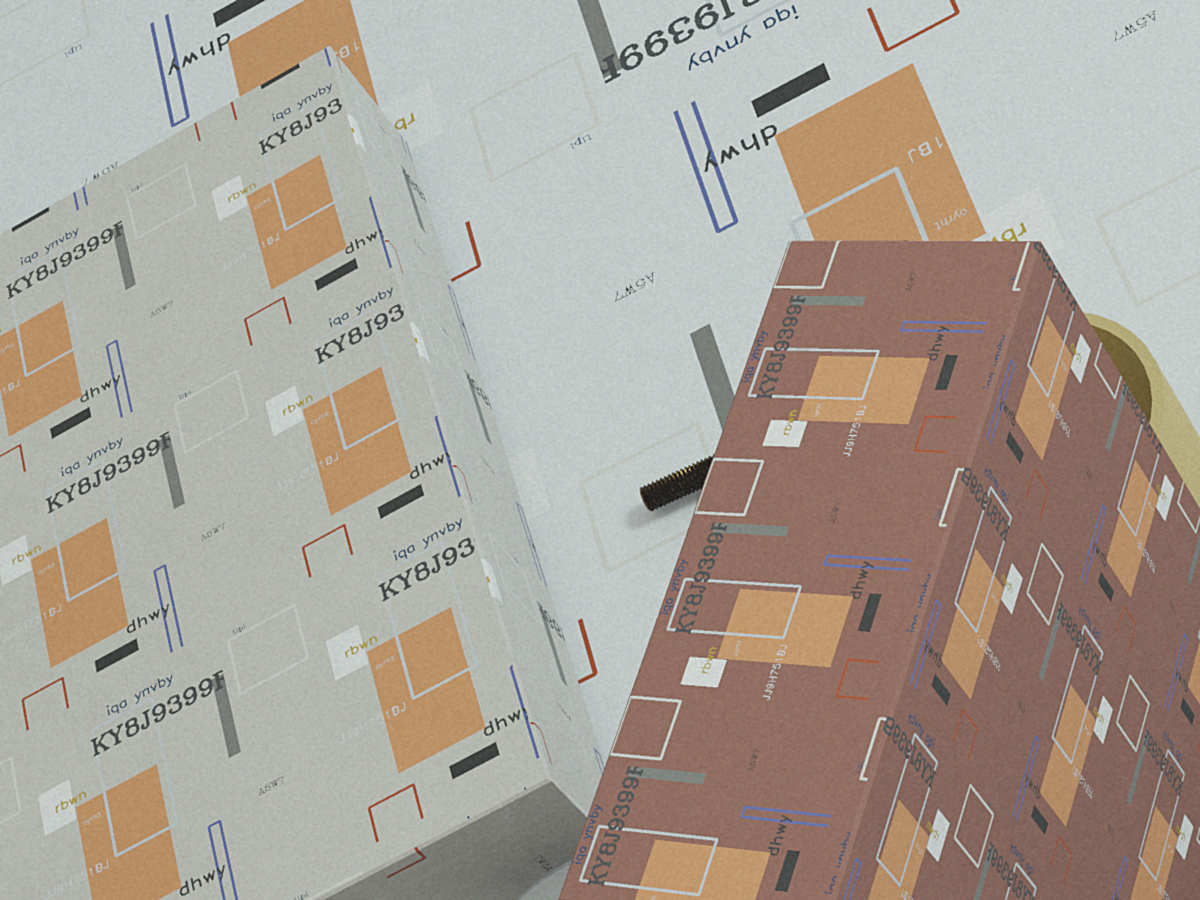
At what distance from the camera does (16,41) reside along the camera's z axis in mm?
1214

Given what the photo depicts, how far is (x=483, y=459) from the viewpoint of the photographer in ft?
3.166

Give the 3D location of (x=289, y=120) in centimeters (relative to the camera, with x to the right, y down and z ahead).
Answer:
(-9.5, -10.1, 104.1)

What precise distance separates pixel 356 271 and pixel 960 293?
1.179ft

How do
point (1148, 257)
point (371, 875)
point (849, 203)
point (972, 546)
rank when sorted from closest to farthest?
1. point (972, 546)
2. point (371, 875)
3. point (1148, 257)
4. point (849, 203)

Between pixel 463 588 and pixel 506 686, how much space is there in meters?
0.037

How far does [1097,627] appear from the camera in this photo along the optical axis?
0.689m

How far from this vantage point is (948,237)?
0.965 metres

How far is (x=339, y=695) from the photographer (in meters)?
0.903

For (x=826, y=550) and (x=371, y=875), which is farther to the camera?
(x=371, y=875)

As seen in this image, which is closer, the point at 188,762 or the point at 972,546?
the point at 972,546

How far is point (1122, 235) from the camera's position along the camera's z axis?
0.937 metres

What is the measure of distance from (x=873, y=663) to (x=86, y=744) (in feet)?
1.212

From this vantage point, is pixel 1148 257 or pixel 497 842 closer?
pixel 497 842

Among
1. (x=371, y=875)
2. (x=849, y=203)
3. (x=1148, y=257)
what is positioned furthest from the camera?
(x=849, y=203)

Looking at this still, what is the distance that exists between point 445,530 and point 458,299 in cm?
14.0

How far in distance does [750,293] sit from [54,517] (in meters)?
0.213

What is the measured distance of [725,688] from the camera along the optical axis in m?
0.634

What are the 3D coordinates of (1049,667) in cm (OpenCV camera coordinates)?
(8.9, 4.3, 67.0)

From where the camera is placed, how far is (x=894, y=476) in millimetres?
643

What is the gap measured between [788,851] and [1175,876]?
15.1cm

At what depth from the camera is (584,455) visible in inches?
38.68

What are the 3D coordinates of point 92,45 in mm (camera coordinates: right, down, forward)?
(-178, -142, 1193)
